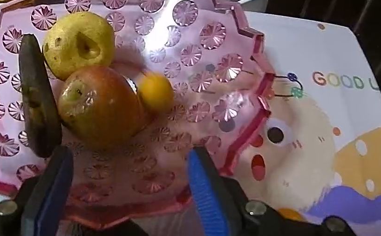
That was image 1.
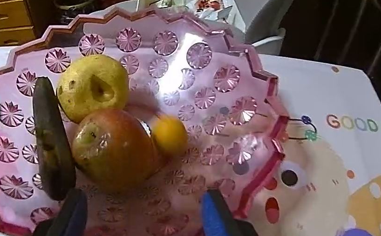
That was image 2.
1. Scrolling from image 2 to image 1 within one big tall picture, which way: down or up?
down
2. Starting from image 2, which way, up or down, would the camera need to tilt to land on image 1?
down
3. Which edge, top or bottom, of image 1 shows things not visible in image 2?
bottom
